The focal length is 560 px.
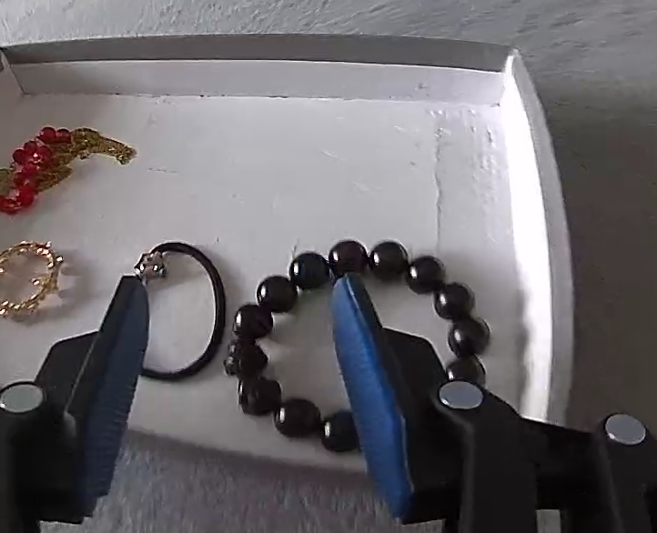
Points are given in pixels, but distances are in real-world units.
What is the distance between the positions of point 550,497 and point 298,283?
13.9 centimetres

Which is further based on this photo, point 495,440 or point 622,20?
point 622,20

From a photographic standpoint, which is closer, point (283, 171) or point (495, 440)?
point (495, 440)

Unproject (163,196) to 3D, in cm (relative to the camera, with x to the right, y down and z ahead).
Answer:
(-7.4, -3.1, 24.4)

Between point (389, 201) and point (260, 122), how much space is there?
0.266 feet

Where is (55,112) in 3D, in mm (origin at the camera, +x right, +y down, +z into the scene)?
(-157, -86, 286)

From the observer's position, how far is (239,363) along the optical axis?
0.186 metres

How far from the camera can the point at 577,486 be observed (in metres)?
0.076

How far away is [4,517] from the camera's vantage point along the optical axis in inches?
2.08

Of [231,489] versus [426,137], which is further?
[426,137]

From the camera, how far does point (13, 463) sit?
2.42 inches

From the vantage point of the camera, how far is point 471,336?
0.606 ft

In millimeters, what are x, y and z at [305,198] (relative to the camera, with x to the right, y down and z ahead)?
(-10, -29, 239)

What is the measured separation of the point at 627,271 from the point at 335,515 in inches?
5.73

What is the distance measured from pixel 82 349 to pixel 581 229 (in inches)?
7.97

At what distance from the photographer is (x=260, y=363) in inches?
7.38

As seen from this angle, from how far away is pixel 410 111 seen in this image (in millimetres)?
263

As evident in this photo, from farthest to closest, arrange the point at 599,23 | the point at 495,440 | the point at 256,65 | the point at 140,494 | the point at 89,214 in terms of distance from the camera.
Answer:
the point at 599,23
the point at 256,65
the point at 89,214
the point at 140,494
the point at 495,440

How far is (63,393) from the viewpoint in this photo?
80mm

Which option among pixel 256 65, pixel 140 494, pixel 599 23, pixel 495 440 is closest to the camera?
pixel 495 440

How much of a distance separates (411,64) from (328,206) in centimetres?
8.2

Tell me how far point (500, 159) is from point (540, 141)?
0.037 metres

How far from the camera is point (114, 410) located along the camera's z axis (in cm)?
8.7
